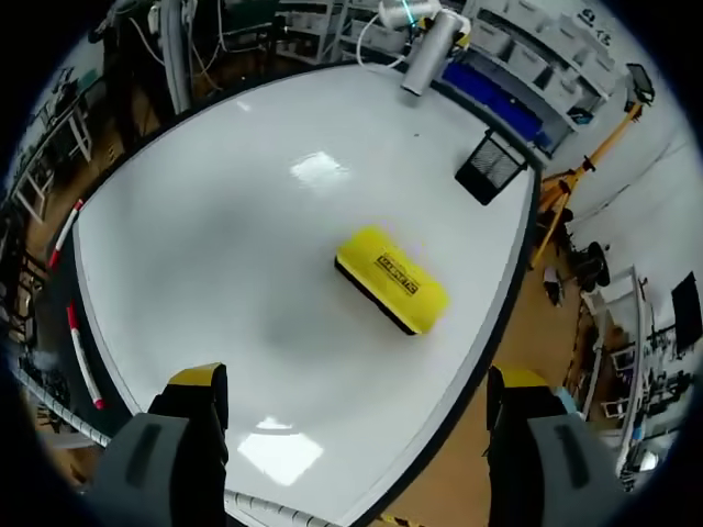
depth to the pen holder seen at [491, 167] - 0.28 metres
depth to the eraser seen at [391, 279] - 0.20 metres
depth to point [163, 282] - 0.18 metres
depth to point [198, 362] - 0.16 metres
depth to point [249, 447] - 0.14 metres
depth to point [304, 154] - 0.28 metres
